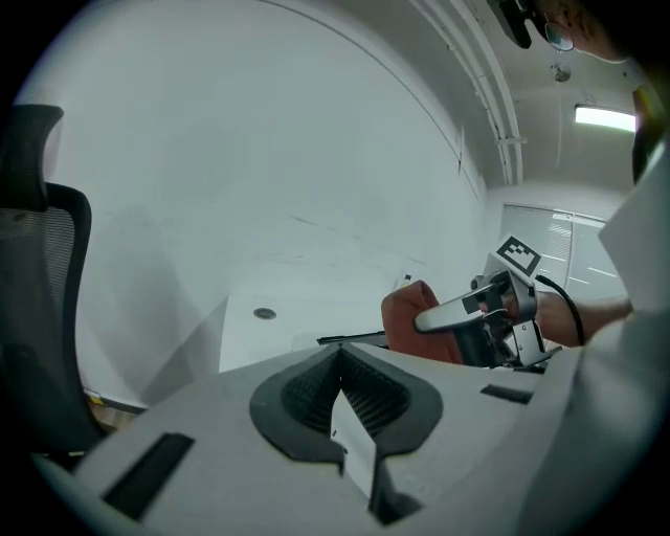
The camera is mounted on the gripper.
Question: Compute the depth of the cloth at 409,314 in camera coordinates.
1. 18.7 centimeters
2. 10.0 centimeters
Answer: 1

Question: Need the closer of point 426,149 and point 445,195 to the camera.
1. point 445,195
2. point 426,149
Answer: 2

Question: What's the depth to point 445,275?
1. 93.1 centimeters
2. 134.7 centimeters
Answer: 2

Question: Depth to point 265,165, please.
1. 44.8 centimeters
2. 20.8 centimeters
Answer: 1

